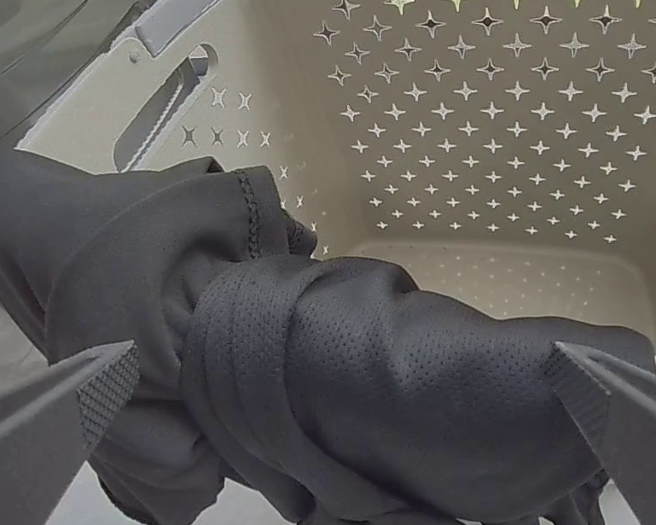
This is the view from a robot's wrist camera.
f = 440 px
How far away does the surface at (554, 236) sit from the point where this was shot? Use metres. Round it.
0.42 metres
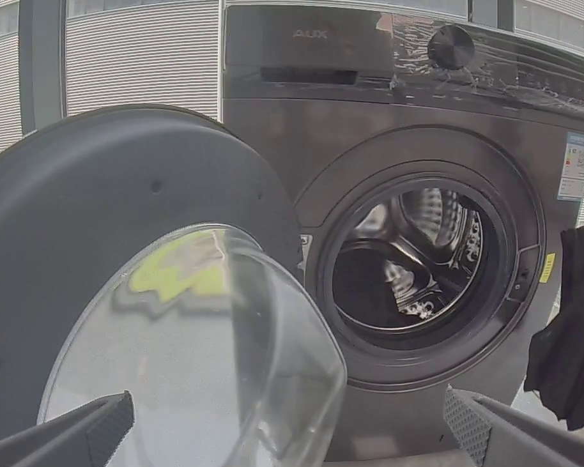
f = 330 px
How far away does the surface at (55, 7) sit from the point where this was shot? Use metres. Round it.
0.83 metres
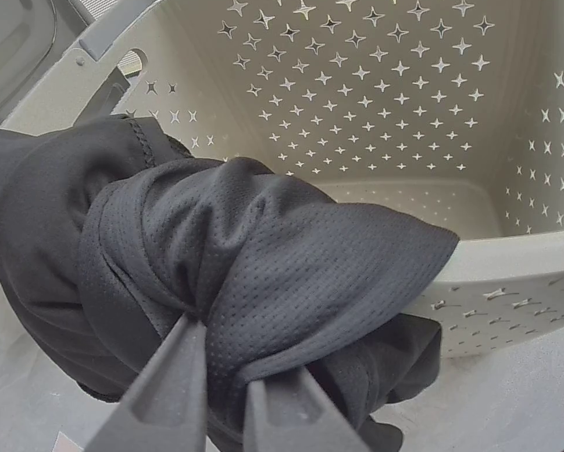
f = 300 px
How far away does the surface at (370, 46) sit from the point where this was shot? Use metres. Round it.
0.25 metres
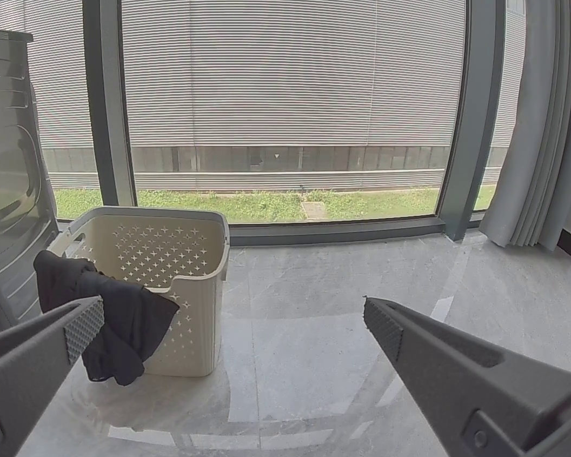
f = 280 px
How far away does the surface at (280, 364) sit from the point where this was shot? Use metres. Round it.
0.75 metres
